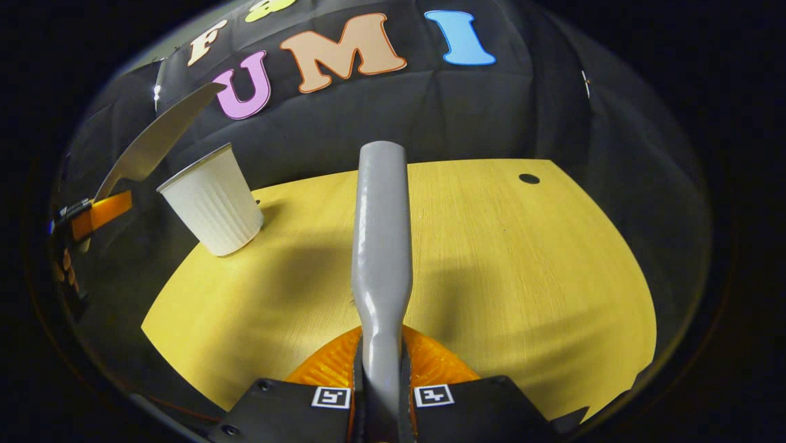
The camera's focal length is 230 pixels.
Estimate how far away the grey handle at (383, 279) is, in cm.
11.1
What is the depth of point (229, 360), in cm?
22.6
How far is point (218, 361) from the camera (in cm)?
22.6
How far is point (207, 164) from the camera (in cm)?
28.7
